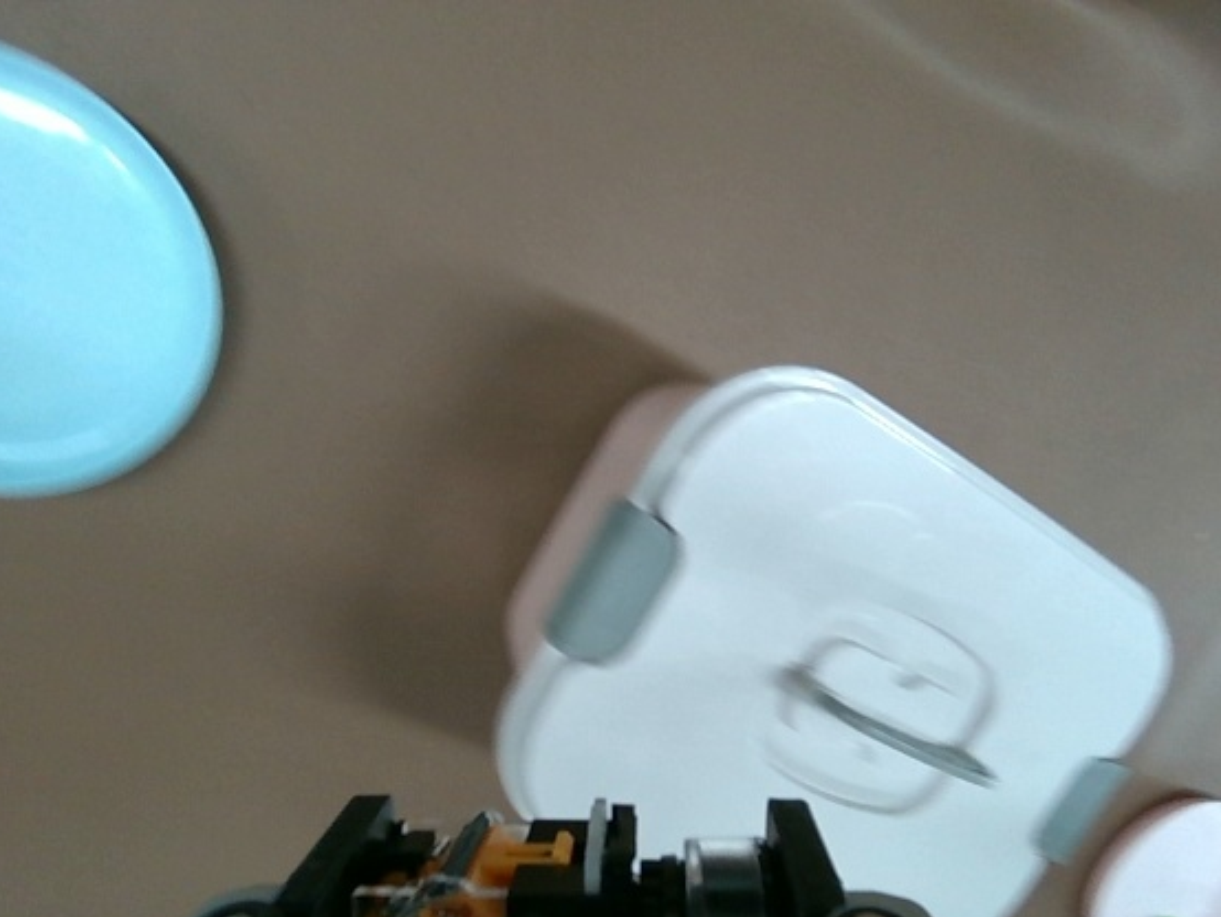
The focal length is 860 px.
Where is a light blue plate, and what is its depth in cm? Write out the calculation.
Pixel: (67, 270)
Edges: (69, 78), (69, 490)
Span in pixels = 490 - 78 = 412 px
Actual span ≈ 17.8 cm
Distance = focal length × actual span / span in pixels = 860 × 17.8 / 412 = 37.2 cm
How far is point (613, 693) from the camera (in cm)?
35.7
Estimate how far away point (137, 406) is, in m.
0.401
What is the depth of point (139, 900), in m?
0.487
